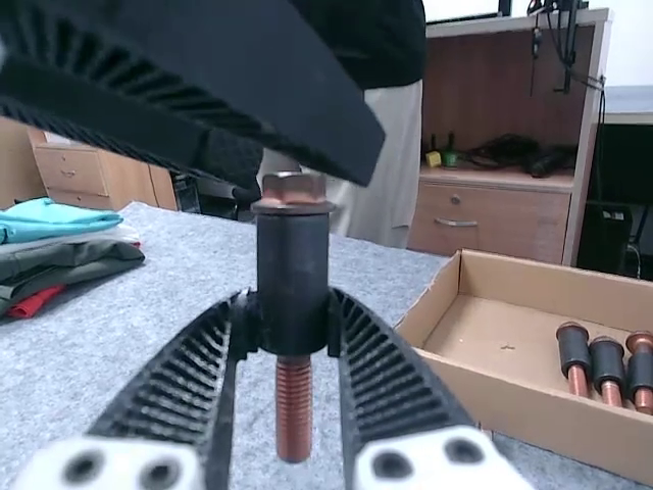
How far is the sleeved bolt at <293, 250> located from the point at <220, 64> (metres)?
Around 0.058 metres.
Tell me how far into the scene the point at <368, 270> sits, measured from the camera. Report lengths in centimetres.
Around 46.9 centimetres.
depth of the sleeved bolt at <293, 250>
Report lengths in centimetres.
Around 11.9 centimetres.
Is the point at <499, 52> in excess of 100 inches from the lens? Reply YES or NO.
NO.
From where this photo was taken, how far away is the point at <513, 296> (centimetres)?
Around 38.8 centimetres.
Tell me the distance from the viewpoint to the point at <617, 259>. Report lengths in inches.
Around 57.1 inches.
